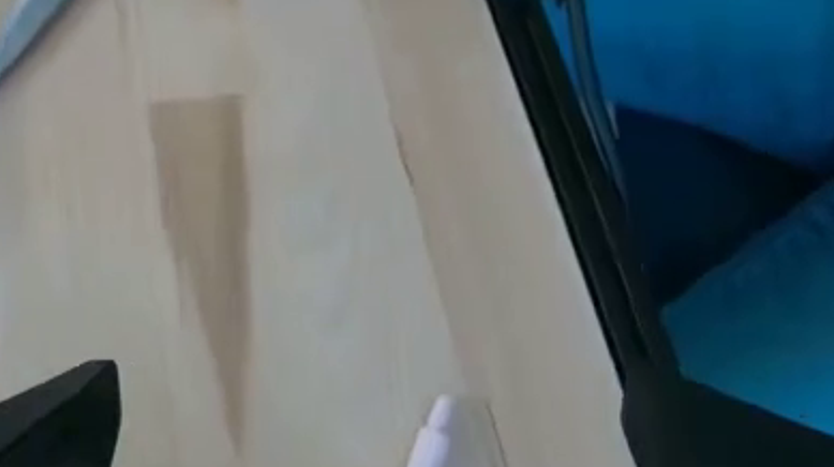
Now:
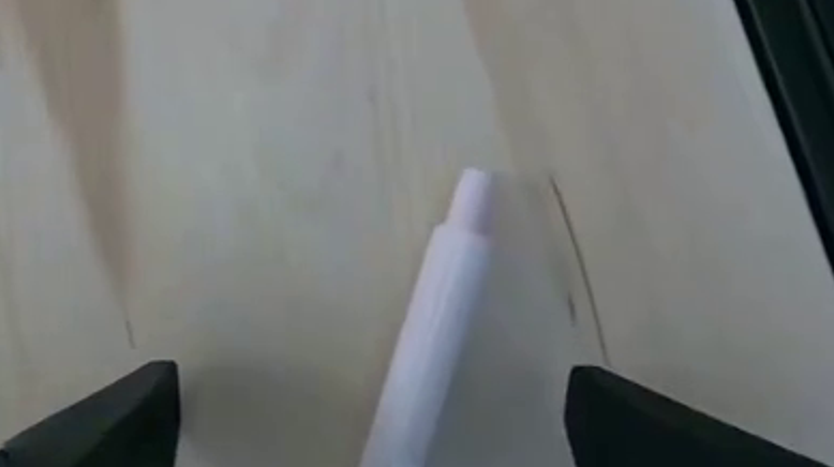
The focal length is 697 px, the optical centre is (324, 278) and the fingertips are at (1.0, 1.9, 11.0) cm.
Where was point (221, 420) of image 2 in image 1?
out of view
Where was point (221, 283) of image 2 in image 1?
[295, 459]
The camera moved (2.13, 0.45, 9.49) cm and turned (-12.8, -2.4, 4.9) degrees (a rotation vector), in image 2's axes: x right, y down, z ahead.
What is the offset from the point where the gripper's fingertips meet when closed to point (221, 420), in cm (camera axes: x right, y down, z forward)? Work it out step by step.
In image 1: out of view, so can't triangulate
Depth ~ 12.2 cm
Right of the camera = (x - centre x) * depth / focal length = (221 - 324) * 12.2 / 697 = -1.8 cm
Down from the camera = (y - centre y) * depth / focal length = (420 - 278) * 12.2 / 697 = 2.5 cm
Offset = (right, down, depth) - fingertips = (-1.8, 2.5, 12.2) - (1.0, 1.9, 11.0) = (-2.8, 0.6, 1.2) cm
Would the fingertips close on that exact spot? maybe
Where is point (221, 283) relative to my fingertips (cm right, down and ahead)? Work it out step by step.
In image 1: (295, 459)
Lens distortion: small
Without the rotation = (295, 459) rotated by (12.8, 2.4, -4.9) degrees = (333, 300)
Parallax in x = 333 - 221 = 112 px
Pixels from centre = 333 - 324 = 9 px
Depth = (focal length * move right - pixels from centre * move ahead) / parallax = (697 * 2.13 - 9 * 9.49) / 112 = (1484.61 - 85.41) / 112 = 1399.2 / 112 = 12.5 cm
Right of the camera = (x - centre x) * depth / focal length = (221 - 324) * 12.5 / 697 = -1.8 cm
Down from the camera = (y - centre y) * depth / focal length = (283 - 278) * 12.5 / 697 = 0.1 cm
Offset = (right, down, depth) - fingertips = (-1.8, 0.1, 12.5) - (1.0, 1.9, 11.0) = (-2.8, -1.8, 1.5) cm
Would the fingertips close on that exact spot? no
